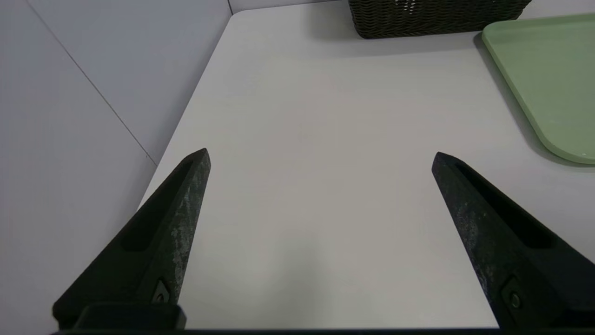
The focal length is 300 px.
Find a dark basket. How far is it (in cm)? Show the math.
Position in the image: (432, 19)
Endpoints: (352, 19), (512, 19)
Apparent size = 512 - 352 = 160 px
Physical size: about 23.0 cm
Distance from the camera = focal length * physical size / apparent size = 300 * 23.0 / 160 = 43.1 cm
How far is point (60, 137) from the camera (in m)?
0.254
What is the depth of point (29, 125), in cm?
23.0
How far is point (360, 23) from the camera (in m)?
0.456
